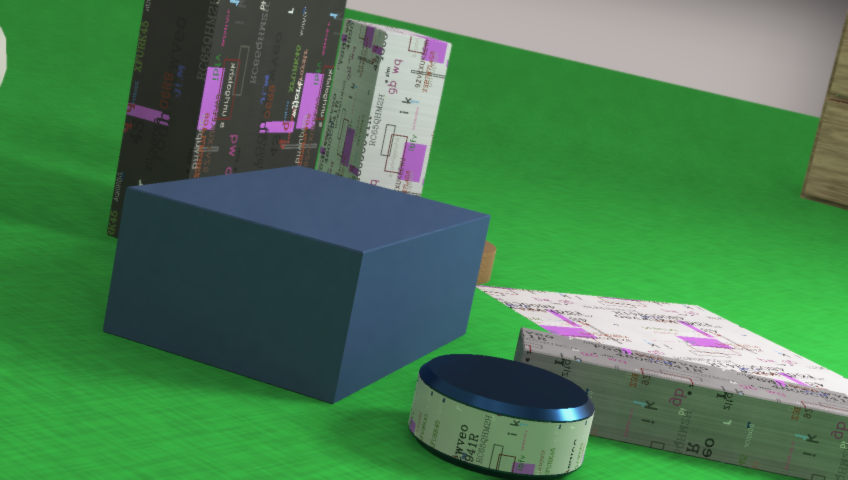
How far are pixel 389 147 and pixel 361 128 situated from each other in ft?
0.09

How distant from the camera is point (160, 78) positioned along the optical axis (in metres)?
0.91

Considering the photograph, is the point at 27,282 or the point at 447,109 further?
the point at 447,109

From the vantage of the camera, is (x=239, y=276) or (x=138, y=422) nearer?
(x=138, y=422)

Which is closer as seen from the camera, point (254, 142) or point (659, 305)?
point (254, 142)

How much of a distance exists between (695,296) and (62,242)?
53.2 centimetres

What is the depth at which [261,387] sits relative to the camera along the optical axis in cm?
68.5

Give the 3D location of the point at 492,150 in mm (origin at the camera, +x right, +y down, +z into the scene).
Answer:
(95, -125, 1932)

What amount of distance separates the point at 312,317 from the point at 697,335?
1.368 ft

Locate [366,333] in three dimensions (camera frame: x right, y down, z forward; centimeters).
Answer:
(-2.9, 4.7, 69.9)

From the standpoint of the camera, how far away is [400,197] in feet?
2.80

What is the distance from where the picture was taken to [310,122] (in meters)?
1.03

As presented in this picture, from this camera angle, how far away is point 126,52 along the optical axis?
226.0cm

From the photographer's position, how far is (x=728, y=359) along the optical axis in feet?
3.12

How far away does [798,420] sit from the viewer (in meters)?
0.71

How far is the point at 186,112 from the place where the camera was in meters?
0.91

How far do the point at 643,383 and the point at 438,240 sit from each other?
5.57 inches
